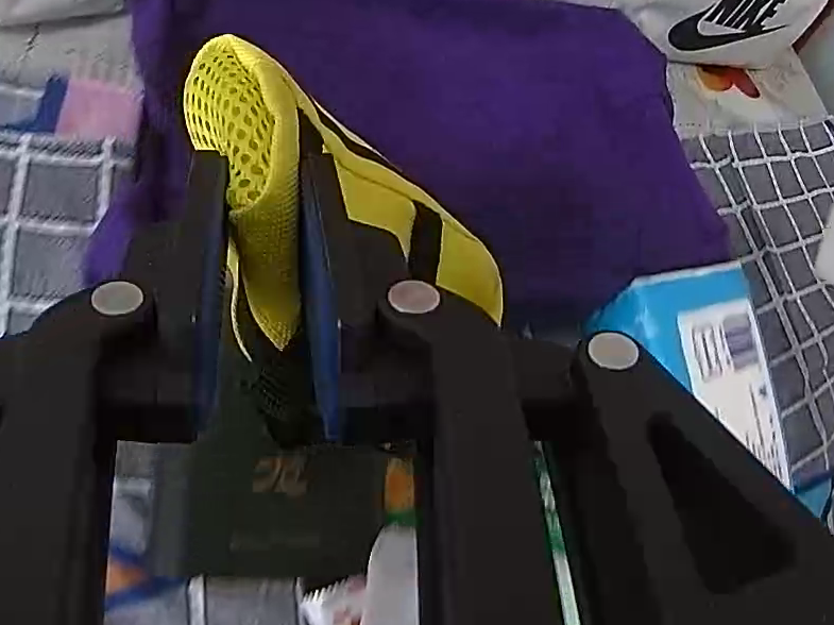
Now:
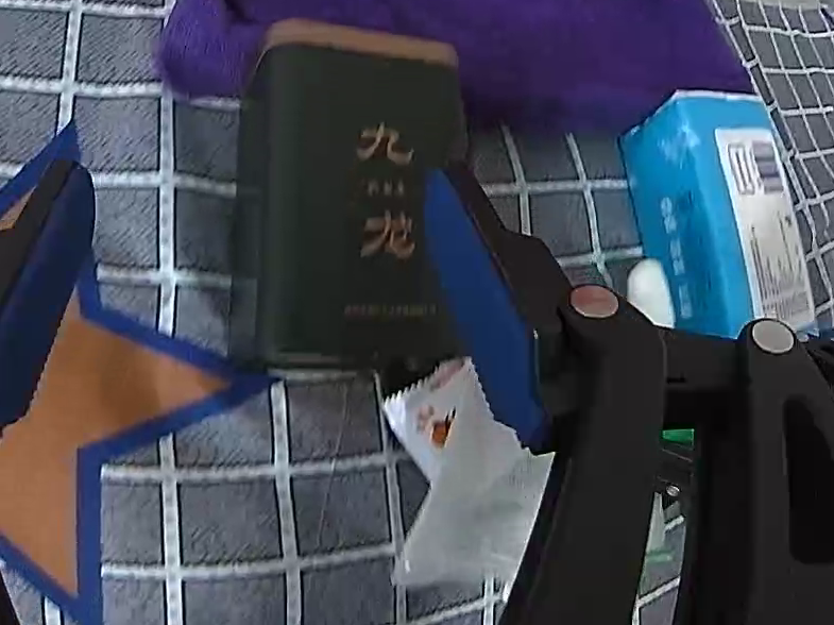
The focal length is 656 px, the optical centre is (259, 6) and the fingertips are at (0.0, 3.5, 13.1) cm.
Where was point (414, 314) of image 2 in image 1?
[307, 544]
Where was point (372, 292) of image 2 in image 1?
[267, 523]
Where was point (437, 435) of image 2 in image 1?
out of view
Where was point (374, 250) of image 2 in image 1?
[265, 488]
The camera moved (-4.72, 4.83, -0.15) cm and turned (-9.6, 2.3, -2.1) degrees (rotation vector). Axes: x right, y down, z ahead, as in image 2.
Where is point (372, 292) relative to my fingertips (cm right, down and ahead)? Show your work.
Same point in image 1: (267, 523)
Lens distortion: too large to triangulate
Estimated depth ≈ 18.7 cm
Right of the camera ≈ 3.5 cm
Down from the camera ≈ 8.8 cm
Offset = (right, down, depth) - fingertips = (3.5, 8.8, 18.7) - (0.0, 3.5, 13.1) = (3.5, 5.3, 5.6) cm
If I closed now, would that point be between the fingertips? no
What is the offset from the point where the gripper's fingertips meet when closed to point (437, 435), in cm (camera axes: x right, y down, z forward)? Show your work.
Same point in image 1: out of view, so can't triangulate
Estimated depth ≈ 20.5 cm
Right of the camera ≈ 6.8 cm
Down from the camera ≈ 16.4 cm
Offset = (right, down, depth) - fingertips = (6.8, 16.4, 20.5) - (0.0, 3.5, 13.1) = (6.8, 12.9, 7.4) cm
If I closed now, would that point be between the fingertips? no
